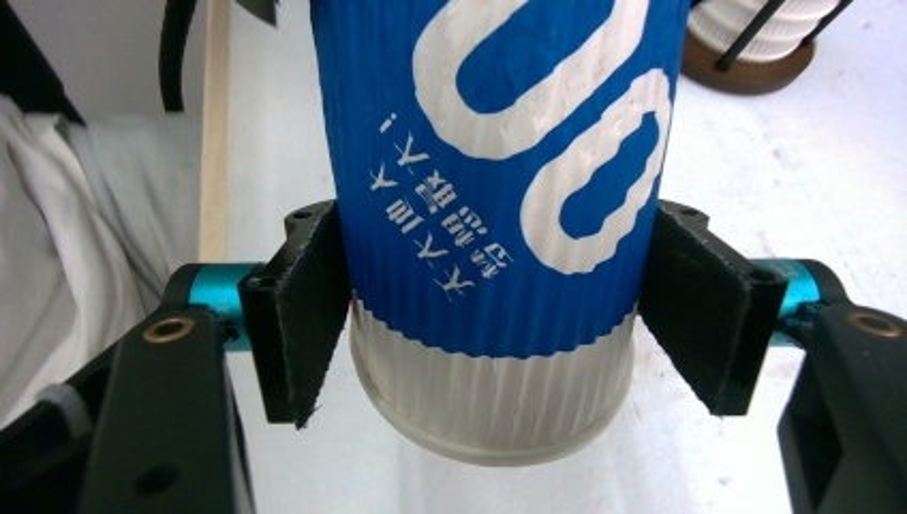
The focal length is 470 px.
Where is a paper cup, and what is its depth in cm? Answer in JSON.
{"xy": [499, 99], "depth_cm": 6.8}
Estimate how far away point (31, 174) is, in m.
0.264
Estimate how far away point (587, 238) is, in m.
0.080
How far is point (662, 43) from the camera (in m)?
0.071
